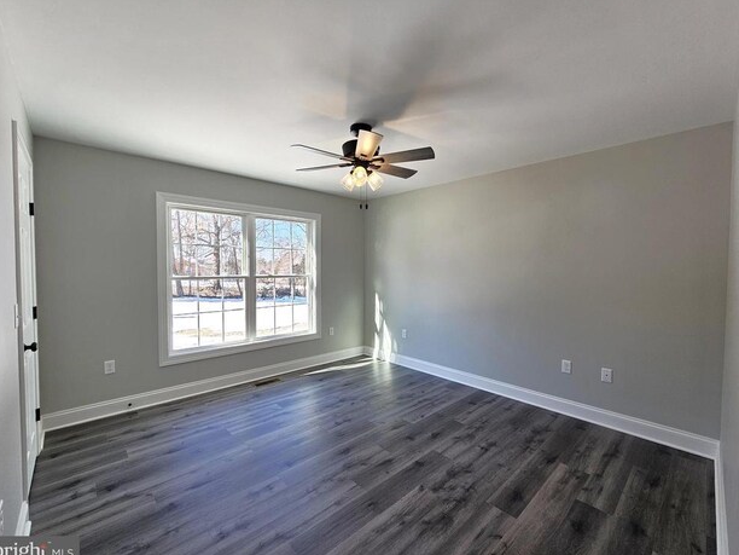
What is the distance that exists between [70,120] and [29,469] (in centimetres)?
245

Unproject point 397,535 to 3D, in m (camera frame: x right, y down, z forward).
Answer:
(0.15, 1.39, 1.74)

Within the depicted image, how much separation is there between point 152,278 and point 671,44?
426 centimetres

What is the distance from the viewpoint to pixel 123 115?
7.72 feet

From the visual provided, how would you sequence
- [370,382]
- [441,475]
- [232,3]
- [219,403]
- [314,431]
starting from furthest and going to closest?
[370,382], [219,403], [314,431], [441,475], [232,3]

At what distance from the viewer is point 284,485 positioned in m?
2.12

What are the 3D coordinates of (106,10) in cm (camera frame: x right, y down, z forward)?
(-114, -116, 140)

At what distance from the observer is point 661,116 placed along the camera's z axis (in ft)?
7.53

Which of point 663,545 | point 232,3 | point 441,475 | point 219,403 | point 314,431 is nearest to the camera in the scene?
point 232,3

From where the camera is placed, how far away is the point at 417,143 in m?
2.83

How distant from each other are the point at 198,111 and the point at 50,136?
5.07 ft

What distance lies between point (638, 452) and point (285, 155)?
3.93 meters

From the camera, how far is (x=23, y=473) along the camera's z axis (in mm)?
1842

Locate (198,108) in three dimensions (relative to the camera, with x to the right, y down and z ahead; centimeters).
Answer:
(-117, -116, 223)

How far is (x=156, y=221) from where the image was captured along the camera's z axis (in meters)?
3.33

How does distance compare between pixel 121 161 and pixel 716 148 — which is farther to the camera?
pixel 121 161

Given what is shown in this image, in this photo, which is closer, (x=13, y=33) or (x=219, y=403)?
(x=13, y=33)

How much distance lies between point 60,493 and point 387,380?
2.97m

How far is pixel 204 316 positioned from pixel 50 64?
2.54 metres

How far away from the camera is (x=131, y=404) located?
319cm

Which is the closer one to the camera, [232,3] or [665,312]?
[232,3]

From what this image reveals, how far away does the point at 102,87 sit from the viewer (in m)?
2.00

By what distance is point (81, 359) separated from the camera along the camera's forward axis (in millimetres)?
2944
